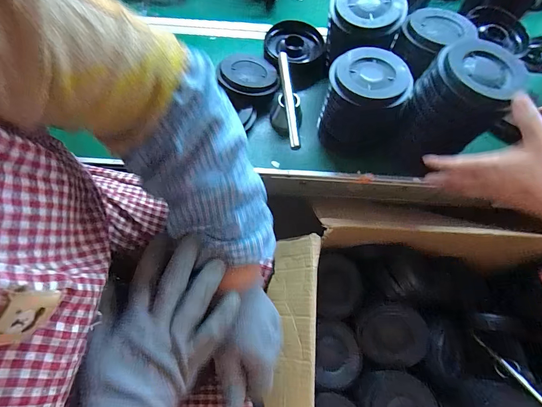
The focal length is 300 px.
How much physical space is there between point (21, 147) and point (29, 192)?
3.1 cm

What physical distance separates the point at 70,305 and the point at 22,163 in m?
0.10

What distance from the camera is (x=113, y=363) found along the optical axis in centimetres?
23.9

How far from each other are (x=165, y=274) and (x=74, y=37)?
19.1cm

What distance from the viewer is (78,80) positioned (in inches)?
7.18

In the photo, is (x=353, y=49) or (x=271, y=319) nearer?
(x=271, y=319)

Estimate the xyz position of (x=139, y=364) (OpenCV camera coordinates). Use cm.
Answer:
(-10.5, 12.7, 24.2)

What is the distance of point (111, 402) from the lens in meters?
0.23

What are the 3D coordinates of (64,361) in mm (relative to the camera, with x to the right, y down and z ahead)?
(-142, 108, 207)

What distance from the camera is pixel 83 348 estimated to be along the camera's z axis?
22.5cm

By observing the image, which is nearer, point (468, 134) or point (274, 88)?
point (468, 134)

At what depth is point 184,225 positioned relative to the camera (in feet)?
0.92

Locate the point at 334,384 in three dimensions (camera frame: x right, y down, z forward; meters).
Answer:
(0.115, 0.332, 0.580)

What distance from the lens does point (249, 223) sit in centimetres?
28.5

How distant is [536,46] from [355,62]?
50.4 centimetres

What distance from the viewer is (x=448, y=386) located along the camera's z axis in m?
0.60

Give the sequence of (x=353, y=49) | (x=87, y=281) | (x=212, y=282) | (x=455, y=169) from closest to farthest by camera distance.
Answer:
(x=87, y=281) → (x=212, y=282) → (x=455, y=169) → (x=353, y=49)

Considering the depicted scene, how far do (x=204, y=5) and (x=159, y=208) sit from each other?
25.30 inches

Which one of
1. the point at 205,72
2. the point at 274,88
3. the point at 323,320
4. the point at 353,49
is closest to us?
the point at 205,72

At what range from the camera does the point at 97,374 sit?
0.770ft

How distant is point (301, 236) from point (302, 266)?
57 mm

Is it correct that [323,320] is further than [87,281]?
Yes

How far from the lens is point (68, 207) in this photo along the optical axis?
235 mm
